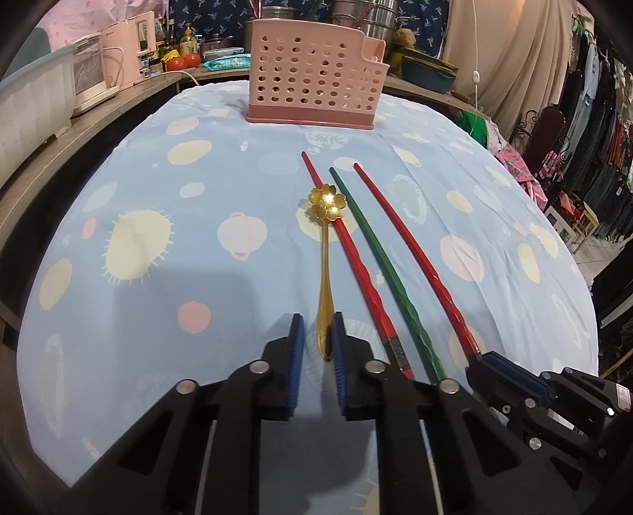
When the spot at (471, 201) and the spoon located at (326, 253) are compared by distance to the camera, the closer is the spoon located at (326, 253).
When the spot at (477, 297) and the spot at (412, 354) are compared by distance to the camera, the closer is the spot at (412, 354).
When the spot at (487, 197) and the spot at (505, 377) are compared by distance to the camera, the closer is the spot at (505, 377).
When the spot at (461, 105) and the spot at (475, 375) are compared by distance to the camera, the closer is the spot at (475, 375).
